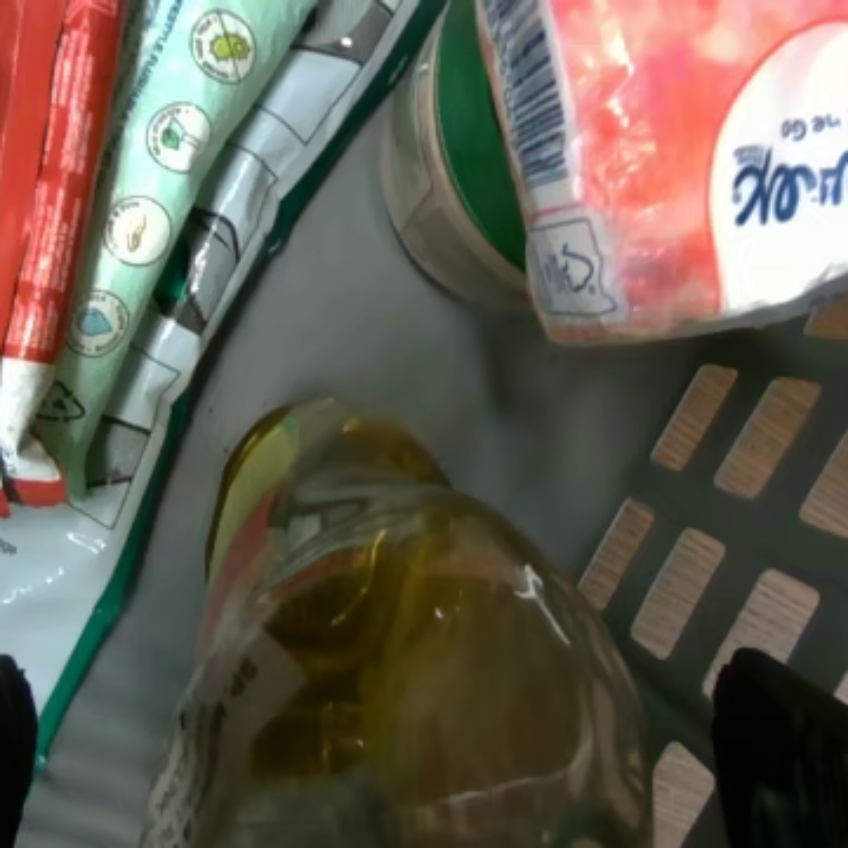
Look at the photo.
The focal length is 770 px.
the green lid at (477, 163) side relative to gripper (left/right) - right
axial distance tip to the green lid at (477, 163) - 2.2 in
